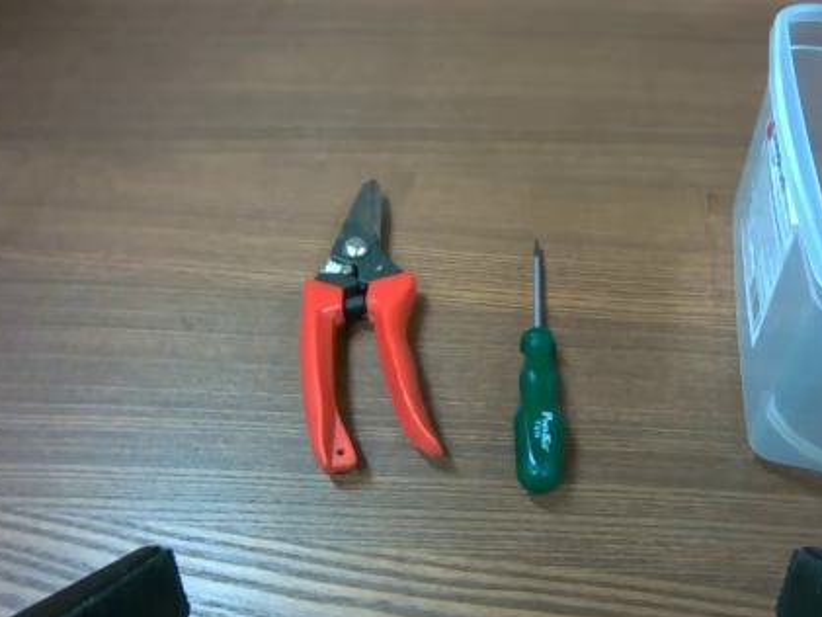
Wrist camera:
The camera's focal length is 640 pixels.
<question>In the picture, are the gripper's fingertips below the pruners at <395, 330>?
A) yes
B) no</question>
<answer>A</answer>
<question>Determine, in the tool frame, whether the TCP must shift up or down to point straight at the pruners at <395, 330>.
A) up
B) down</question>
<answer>B</answer>
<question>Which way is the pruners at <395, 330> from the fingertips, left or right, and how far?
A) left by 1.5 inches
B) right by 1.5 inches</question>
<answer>A</answer>
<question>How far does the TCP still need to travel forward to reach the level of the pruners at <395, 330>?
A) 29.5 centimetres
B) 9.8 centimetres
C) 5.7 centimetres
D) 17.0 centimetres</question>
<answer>D</answer>
